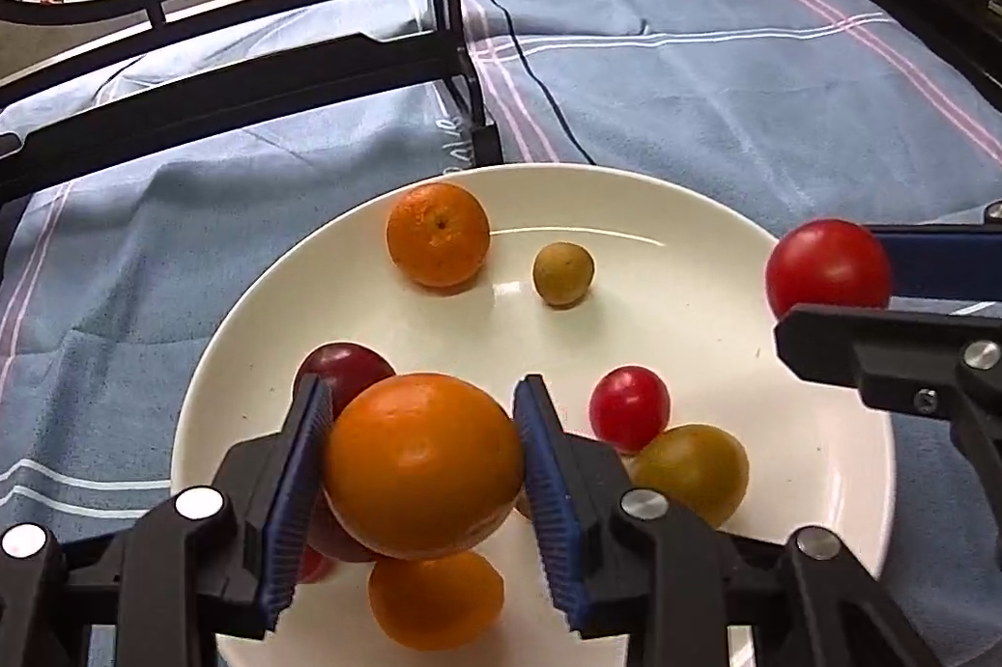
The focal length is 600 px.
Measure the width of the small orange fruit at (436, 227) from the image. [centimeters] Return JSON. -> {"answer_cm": 4.3}
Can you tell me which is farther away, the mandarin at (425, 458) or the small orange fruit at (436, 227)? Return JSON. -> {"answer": "small orange fruit"}
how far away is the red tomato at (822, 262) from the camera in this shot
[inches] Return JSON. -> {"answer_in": 4.1}
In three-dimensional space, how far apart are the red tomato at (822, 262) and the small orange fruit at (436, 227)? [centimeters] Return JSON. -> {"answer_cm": 16.0}
